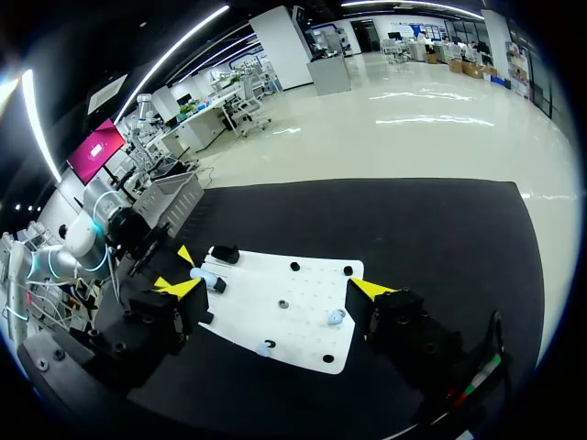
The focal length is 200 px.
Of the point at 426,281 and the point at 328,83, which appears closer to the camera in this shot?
the point at 426,281

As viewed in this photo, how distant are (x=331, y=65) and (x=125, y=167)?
4201mm

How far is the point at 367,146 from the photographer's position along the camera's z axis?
164.4 centimetres

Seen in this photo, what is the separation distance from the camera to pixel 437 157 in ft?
3.833

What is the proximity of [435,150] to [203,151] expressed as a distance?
12.214 ft

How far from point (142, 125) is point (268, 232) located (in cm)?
266.4

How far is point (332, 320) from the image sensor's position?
204 mm

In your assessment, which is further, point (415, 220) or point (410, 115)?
point (410, 115)

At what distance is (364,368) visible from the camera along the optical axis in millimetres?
158

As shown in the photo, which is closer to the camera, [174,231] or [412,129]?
[174,231]

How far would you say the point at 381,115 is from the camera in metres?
1.937

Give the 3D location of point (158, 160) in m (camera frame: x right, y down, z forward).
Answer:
(-1.767, -0.760, 2.277)

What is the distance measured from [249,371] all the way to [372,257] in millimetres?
239

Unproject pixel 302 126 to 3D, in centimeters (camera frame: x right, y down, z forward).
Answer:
(26.9, -120.6, 248.2)

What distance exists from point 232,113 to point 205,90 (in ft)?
9.309

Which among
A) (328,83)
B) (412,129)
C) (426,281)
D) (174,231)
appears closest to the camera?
(426,281)

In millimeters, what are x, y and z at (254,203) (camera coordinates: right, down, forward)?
(-64, -23, 436)

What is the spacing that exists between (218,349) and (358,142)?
77.14 inches

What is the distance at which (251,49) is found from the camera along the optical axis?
4032 mm

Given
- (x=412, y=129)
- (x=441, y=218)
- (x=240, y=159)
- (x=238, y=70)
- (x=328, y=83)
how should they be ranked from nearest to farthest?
1. (x=441, y=218)
2. (x=412, y=129)
3. (x=240, y=159)
4. (x=328, y=83)
5. (x=238, y=70)

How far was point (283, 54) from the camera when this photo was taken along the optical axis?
3469 millimetres

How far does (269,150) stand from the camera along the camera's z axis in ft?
7.613

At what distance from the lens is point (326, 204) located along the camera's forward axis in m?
0.352
